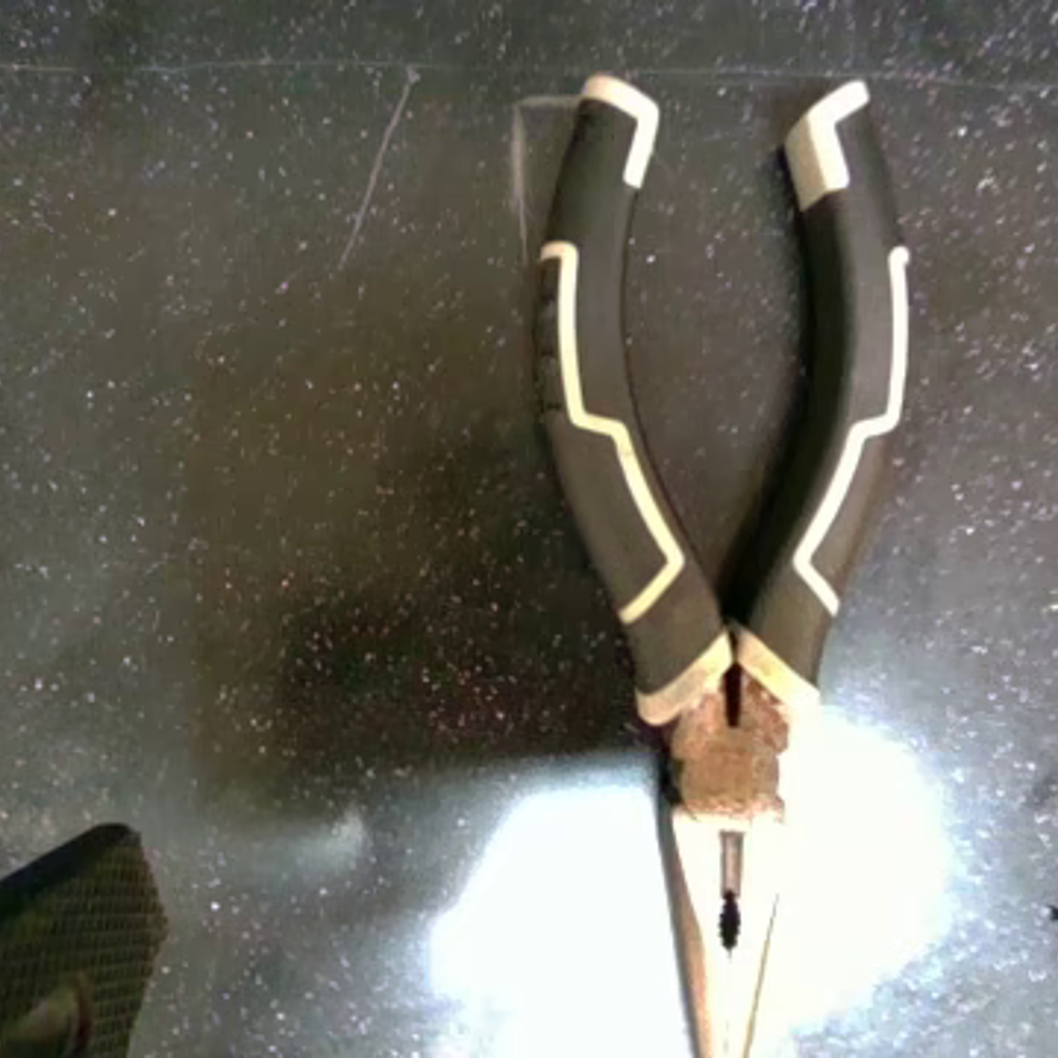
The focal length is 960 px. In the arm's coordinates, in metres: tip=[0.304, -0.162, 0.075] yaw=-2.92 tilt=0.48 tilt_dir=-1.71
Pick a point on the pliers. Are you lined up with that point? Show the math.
Pliers: at (724, 674)
Going straight down, the gripper lands at: (548, 744)
Offset right in the image ≈ 0.025 m
Offset up in the image ≈ 0.013 m
Image right, in the arm's axes = (cos(yaw), sin(yaw)) = (cos(-2.92), sin(-2.92)) = (-0.976, -0.220)
Image up, in the arm's axes = (-sin(yaw), cos(yaw)) = (0.220, -0.976)
Move = offset right × image right + offset up × image up = 0.025 × (-0.976, -0.220) + 0.013 × (0.220, -0.976) = (-0.022, -0.018) m
Target = tip + move = (0.304, -0.162) + (-0.022, -0.018) = (0.282, -0.180) m
Length of the move = √((-0.022)² + (-0.018)²) = 0.028 m
Lined up (within 0.02 m)? 0.028 ≥ 0.02, so no
